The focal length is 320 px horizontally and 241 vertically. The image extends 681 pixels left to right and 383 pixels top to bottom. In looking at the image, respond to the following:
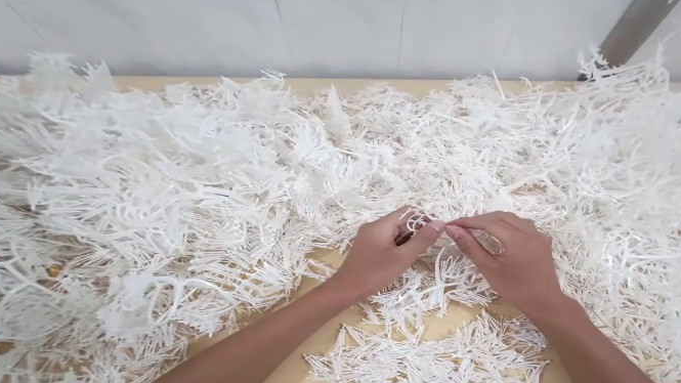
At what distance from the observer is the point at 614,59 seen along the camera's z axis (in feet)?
1.621

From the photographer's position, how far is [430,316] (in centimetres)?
29.0

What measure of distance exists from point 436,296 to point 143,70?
0.571m

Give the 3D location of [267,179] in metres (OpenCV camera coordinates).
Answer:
(-0.067, -0.011, 0.338)

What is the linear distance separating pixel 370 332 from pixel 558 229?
0.257m

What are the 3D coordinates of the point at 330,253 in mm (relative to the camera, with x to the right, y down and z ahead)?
(-12, 90, 353)

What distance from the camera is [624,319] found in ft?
0.858

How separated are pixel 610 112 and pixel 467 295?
34.0 centimetres

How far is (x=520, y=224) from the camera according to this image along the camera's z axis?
0.262 meters

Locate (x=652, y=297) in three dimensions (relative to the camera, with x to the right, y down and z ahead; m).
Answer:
(0.326, 0.139, 0.266)

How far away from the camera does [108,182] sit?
12.46 inches

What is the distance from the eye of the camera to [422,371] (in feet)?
0.811

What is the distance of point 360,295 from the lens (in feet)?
0.886

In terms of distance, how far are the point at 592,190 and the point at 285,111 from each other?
358mm

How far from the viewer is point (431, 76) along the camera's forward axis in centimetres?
55.0

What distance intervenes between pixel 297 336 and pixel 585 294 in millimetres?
301

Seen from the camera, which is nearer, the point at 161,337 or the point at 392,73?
the point at 161,337

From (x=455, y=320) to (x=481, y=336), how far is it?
0.033 meters

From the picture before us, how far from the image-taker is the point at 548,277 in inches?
9.20
